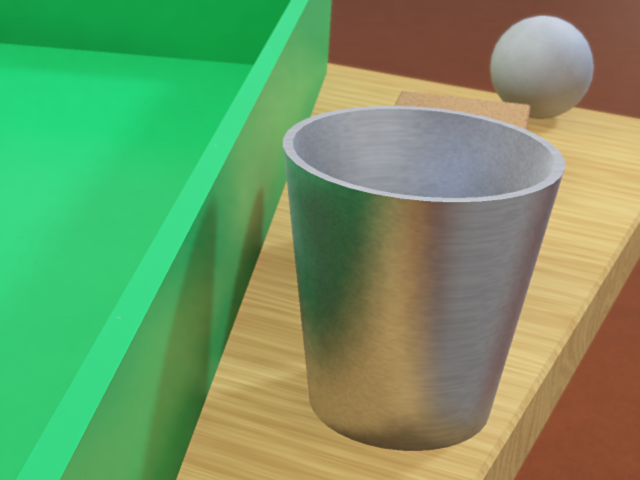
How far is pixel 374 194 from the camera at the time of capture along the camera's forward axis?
354 millimetres

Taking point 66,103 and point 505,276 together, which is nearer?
point 505,276

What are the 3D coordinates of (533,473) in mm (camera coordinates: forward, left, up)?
(1746, -292, -319)

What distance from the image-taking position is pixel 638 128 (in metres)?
0.716

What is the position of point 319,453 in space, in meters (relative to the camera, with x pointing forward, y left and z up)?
(0.395, 0.000, -0.066)

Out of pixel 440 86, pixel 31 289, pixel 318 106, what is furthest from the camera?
pixel 440 86

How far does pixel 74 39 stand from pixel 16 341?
378mm

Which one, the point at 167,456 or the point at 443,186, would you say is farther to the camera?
the point at 443,186

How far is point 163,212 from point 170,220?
19.3 centimetres

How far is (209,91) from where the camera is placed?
28.45 inches

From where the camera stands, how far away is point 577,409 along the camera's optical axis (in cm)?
191.0

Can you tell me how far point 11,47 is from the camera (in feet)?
2.566

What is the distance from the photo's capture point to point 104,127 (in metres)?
0.655

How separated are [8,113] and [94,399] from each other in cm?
42.2

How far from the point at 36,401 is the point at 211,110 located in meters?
0.310

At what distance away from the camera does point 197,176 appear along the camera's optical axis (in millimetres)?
398

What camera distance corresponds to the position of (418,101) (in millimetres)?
667

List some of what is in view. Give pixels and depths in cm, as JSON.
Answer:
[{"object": "ball", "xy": [542, 66], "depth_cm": 68.6}]
